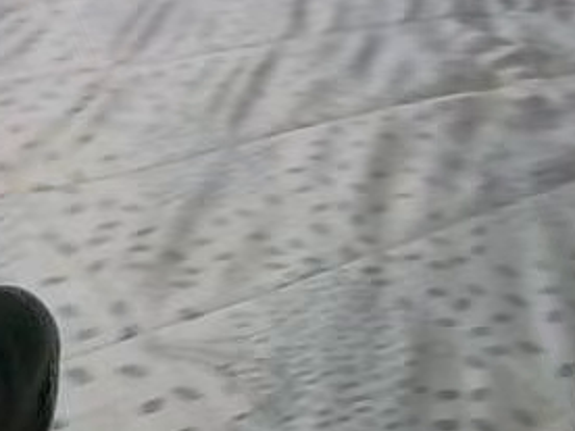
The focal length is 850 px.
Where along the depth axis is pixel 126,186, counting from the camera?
approximately 35.4 cm
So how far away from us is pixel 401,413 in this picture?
approximately 26.1 cm
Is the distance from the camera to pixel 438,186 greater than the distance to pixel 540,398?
yes
